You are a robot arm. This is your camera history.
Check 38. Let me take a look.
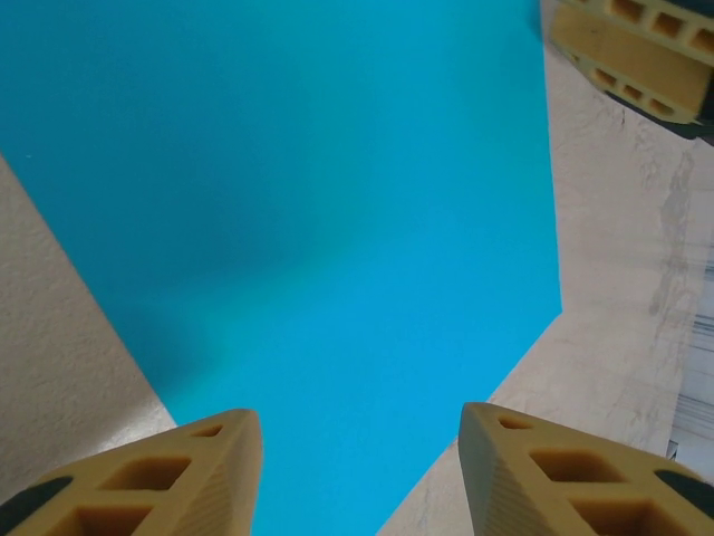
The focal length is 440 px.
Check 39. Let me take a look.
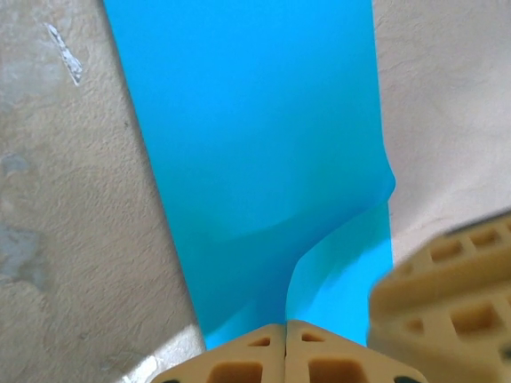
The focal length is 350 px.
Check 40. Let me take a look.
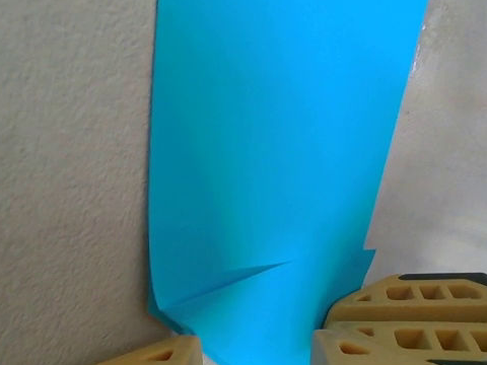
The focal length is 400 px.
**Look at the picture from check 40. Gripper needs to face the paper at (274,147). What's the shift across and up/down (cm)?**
1 centimeter to the right, 4 centimeters up

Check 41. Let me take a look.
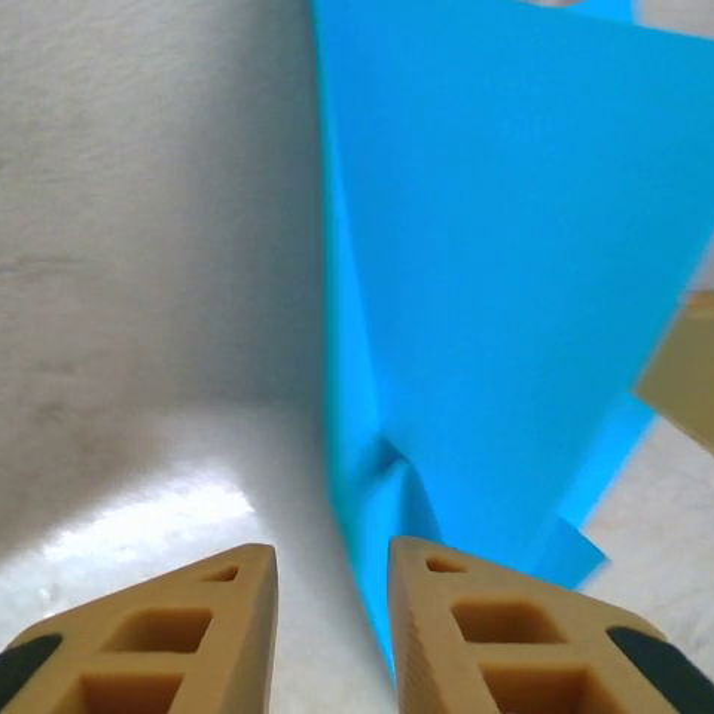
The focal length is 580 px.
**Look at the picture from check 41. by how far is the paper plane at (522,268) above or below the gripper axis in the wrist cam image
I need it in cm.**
4 centimeters up

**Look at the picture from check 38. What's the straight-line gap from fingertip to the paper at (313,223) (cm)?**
6 centimeters

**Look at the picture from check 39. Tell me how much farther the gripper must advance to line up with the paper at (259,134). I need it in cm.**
4 centimeters

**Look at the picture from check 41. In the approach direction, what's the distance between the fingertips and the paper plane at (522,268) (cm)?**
3 centimeters

